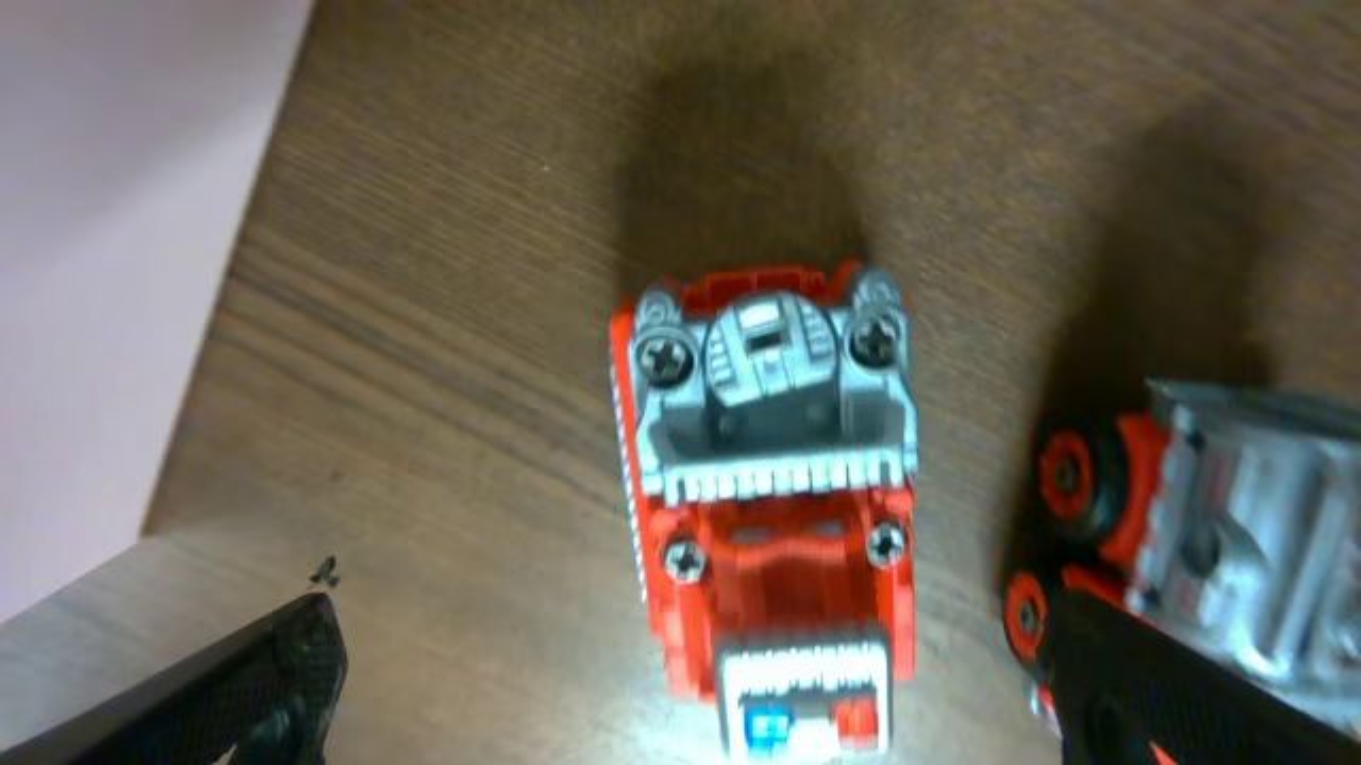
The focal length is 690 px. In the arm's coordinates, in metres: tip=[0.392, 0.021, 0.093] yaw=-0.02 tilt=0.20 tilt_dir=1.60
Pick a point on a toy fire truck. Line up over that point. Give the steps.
Toy fire truck: at (762, 392)
Spot straight below the gripper: (676, 509)
Error right in the picture: about 0.017 m
Error up in the picture: about 0.023 m
Picture right, in the arm's axes = (cos(yaw), sin(yaw)) = (cos(-0.02), sin(-0.02)) = (1.000, -0.020)
Picture up, in the arm's axes = (-sin(yaw), cos(yaw)) = (0.020, 1.000)
Move = error right * picture right + error up * picture up = 0.017 * (1.000, -0.020) + 0.023 * (0.020, 1.000) = (0.017, 0.023) m
New position = tip + move = (0.392, 0.021) + (0.017, 0.023) = (0.409, 0.044) m
Length of the move = sqrt(0.017^2 + 0.023^2) = 0.029 m
Lined up already (within 0.02 m)? 0.029 >= 0.02, so no
